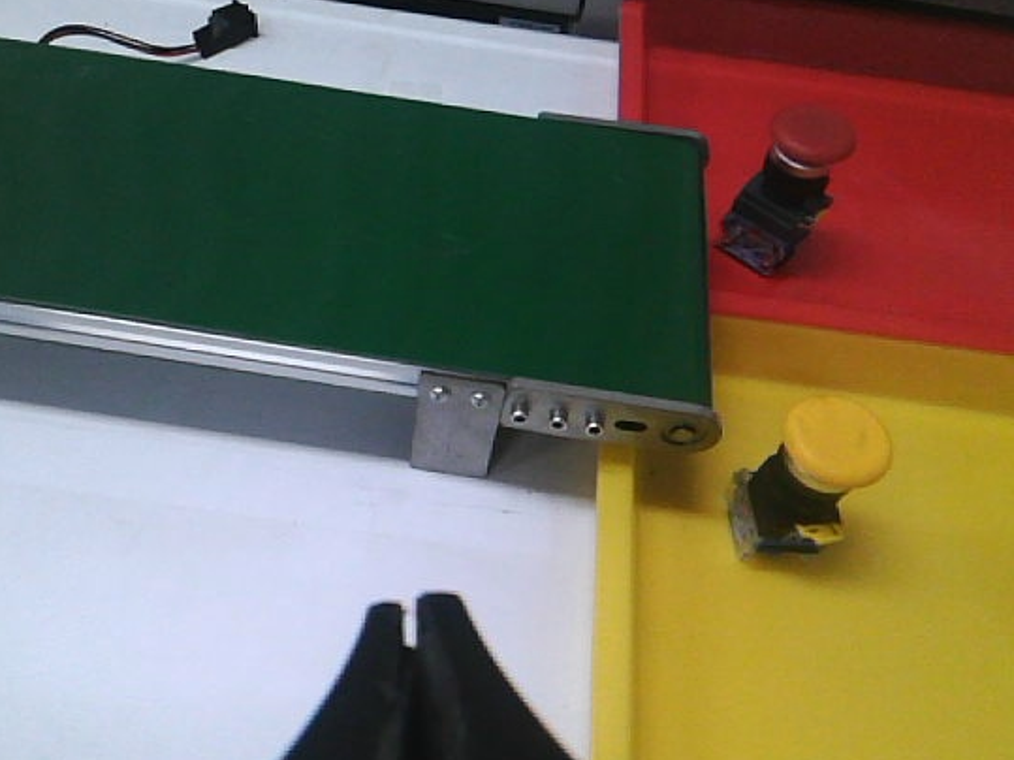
the yellow button located at (839, 448) aperture needed (millimeters) = 36
the red button located at (815, 138) est. width (millimeters) = 36
range to the red button located at (815, 138) (millimeters) = 417
the red tray located at (907, 260) depth (from camera) (millimeters) = 482
range to the yellow button located at (839, 448) (millimeters) = 328
range to the yellow tray located at (802, 721) (millimeters) = 348
